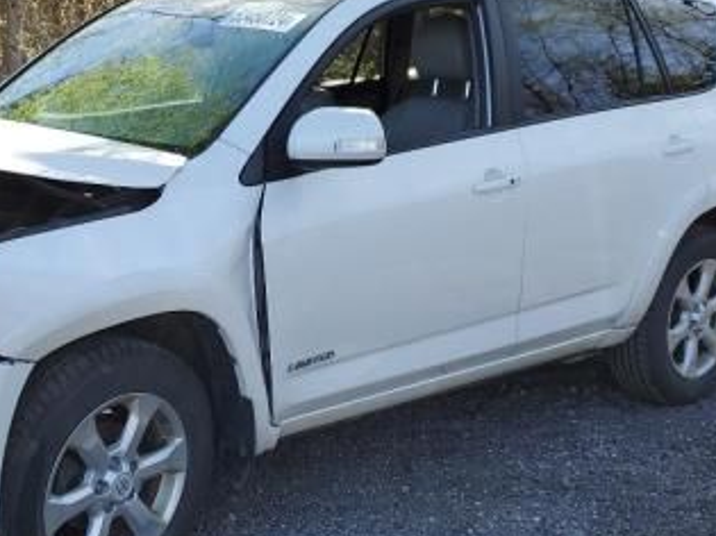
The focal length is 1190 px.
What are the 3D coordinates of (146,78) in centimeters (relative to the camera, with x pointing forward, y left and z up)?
(408, 73, 66)

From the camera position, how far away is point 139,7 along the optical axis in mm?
4689

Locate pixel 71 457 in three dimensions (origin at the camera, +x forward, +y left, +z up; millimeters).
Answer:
(3256, 800, -531)

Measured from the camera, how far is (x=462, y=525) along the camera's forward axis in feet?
13.3

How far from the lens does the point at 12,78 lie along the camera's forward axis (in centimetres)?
468

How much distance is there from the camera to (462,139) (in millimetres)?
4203

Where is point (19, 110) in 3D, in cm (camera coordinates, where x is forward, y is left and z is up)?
(428, 125, 58)

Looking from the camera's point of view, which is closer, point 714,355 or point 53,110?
point 53,110

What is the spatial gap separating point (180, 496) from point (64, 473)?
1.26 ft

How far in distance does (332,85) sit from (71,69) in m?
1.01

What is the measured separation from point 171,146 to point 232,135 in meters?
0.19

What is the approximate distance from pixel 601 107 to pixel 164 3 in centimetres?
174

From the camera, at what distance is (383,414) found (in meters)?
4.94

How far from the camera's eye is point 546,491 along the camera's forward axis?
435cm

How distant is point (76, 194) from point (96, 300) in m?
0.39

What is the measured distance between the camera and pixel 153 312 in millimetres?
3271

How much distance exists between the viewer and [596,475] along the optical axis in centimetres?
451

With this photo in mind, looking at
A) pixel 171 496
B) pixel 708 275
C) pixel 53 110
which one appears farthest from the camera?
pixel 708 275

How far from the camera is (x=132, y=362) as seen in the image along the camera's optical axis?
327 cm

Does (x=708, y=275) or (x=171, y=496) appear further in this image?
(x=708, y=275)

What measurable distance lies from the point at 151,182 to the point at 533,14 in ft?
6.09

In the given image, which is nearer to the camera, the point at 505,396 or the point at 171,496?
the point at 171,496

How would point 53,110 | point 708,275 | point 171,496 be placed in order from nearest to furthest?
point 171,496 → point 53,110 → point 708,275
